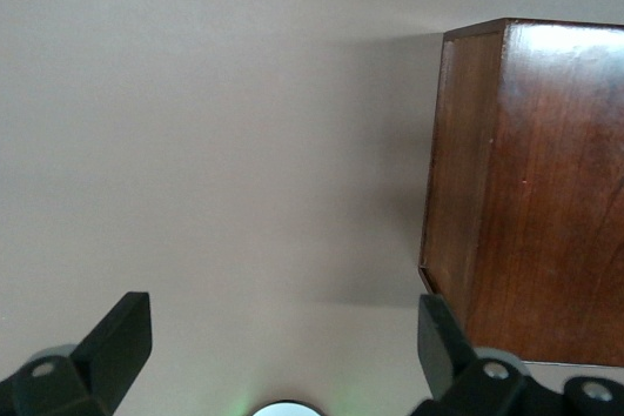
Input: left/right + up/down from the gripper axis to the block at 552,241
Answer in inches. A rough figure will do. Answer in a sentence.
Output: The sideways and vertical offset from the gripper's axis to the block at 552,241 is 10 inches to the right and 2 inches down.
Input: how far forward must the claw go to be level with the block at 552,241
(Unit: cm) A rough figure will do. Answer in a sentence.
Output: The axial distance from the jaws to the block at 552,241 is 28 centimeters.
